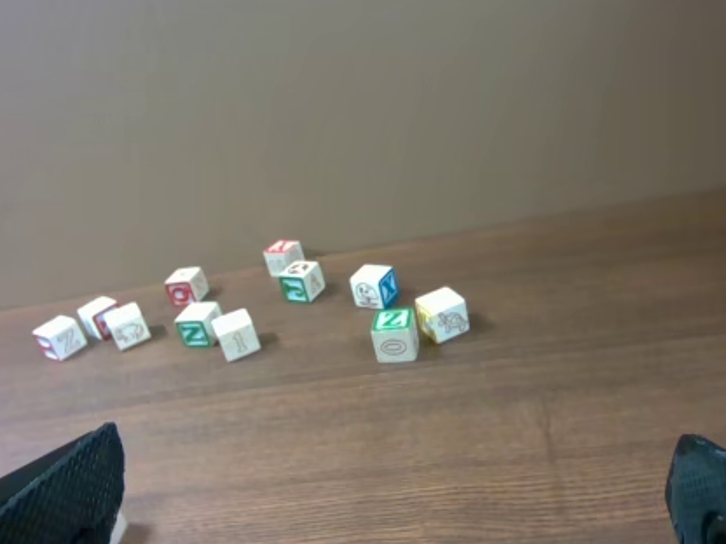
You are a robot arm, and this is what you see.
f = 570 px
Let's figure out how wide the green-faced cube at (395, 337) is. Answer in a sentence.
The breadth of the green-faced cube at (395, 337) is about 3.5 cm.

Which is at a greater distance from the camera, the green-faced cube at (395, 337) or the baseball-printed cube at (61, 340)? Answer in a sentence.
In this photo, of the green-faced cube at (395, 337) and the baseball-printed cube at (61, 340), the more distant one is the baseball-printed cube.

